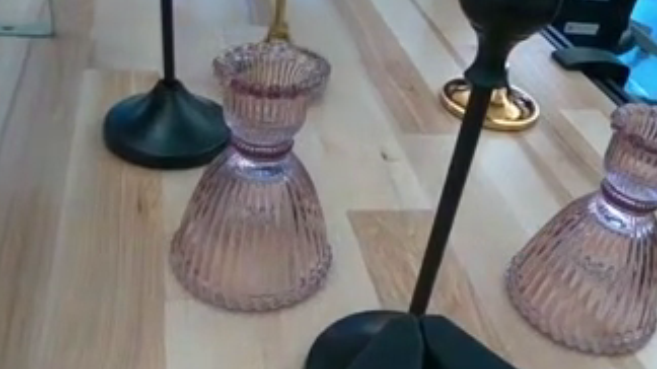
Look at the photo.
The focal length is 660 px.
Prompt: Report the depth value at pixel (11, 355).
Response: Roughly 238 mm

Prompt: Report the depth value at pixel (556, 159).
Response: Roughly 403 mm

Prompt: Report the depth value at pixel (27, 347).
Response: Roughly 241 mm

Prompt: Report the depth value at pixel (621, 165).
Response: Roughly 253 mm

